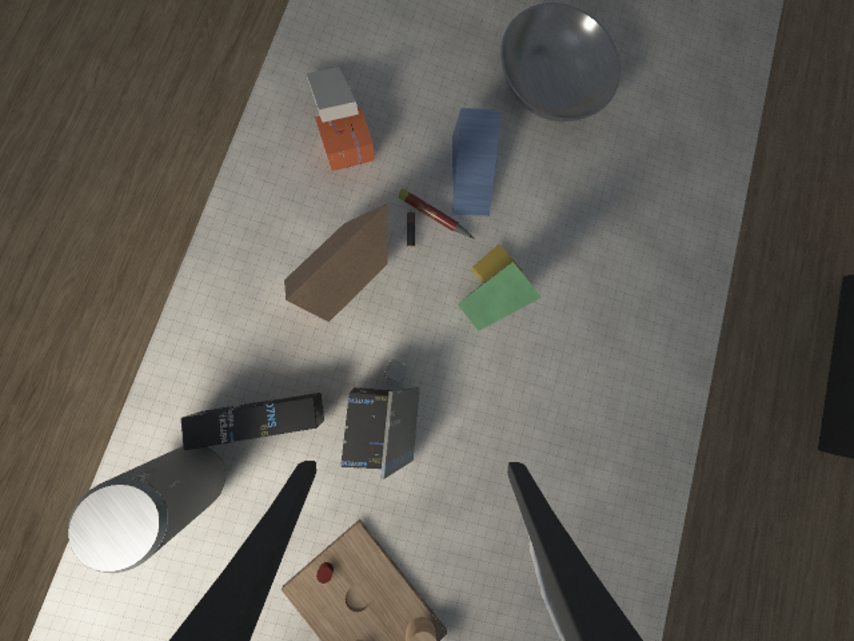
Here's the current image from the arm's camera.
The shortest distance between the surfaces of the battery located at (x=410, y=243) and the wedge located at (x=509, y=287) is 9.1 cm.
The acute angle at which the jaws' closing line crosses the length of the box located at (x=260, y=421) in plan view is 9 degrees.
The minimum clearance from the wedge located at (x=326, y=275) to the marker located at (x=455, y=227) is 7.1 cm.
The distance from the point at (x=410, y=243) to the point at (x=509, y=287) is 14.3 cm.
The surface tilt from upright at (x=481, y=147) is 63 degrees.
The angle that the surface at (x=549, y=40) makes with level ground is 35 degrees.
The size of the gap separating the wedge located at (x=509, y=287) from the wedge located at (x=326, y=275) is 10.3 cm.
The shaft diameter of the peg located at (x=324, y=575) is 1.7 cm.
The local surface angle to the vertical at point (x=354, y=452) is 90 degrees.
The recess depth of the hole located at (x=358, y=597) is 0.5 cm.
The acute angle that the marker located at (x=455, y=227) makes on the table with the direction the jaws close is 29 degrees.
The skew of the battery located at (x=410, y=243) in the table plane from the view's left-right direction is 90 degrees.
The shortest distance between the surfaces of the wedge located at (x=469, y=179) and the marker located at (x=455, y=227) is 1.0 cm.
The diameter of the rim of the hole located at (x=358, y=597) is 3.0 cm.
